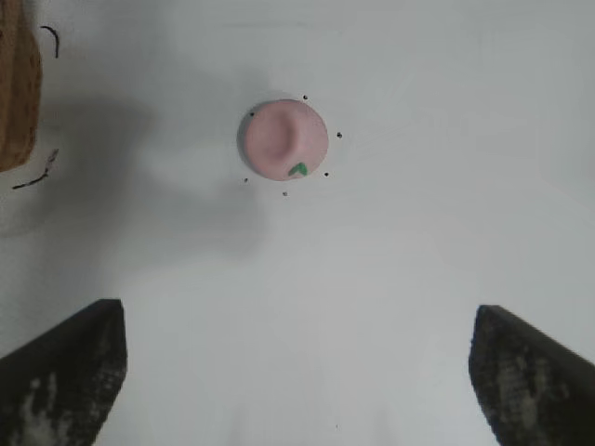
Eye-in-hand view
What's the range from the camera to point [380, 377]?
~35.4 centimeters
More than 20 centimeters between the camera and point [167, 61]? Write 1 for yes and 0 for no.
1
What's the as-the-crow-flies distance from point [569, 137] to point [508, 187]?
~6.3 centimeters
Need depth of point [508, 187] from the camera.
~37.3 centimeters
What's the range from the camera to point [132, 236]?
~37.9 centimeters
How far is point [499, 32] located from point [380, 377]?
~29.4 centimeters
